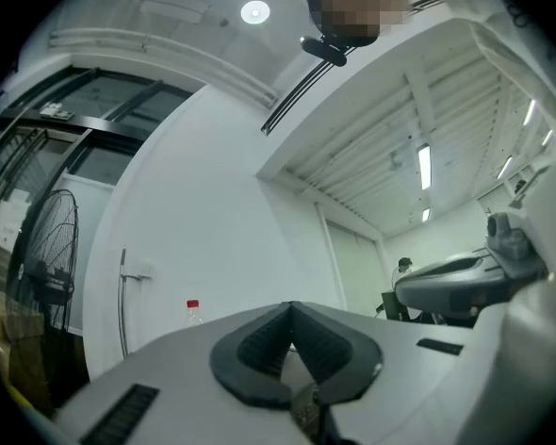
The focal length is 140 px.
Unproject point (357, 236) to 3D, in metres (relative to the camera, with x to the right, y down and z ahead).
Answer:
(2.233, 0.371, 3.622)

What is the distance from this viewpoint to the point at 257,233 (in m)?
1.30

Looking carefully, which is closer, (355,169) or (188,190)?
(188,190)

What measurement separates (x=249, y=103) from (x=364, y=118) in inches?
102.22

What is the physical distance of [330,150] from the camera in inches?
66.69

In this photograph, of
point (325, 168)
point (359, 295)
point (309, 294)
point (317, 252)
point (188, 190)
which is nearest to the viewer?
point (188, 190)

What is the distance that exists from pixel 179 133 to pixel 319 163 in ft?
5.76

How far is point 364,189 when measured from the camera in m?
2.44

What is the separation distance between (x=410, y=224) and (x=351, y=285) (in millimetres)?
3951

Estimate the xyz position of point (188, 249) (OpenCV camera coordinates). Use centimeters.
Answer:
(-60.2, 17.5, 86.8)

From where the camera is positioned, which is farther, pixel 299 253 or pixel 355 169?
pixel 355 169

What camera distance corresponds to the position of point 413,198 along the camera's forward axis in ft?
8.92

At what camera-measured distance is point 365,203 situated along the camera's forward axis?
9.335 ft

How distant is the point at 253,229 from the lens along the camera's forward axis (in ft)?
4.21

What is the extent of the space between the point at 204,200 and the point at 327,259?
1.61 meters

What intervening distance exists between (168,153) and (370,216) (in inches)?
167.74

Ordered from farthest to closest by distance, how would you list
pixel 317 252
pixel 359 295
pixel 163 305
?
1. pixel 359 295
2. pixel 317 252
3. pixel 163 305

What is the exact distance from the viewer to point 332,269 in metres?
1.79

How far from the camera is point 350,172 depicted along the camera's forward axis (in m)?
2.04

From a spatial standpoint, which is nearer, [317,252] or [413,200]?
[317,252]

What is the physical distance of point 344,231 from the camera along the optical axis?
3.09 m

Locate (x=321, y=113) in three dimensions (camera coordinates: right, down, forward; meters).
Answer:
(0.374, -0.974, 1.058)

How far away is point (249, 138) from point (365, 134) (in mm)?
1609
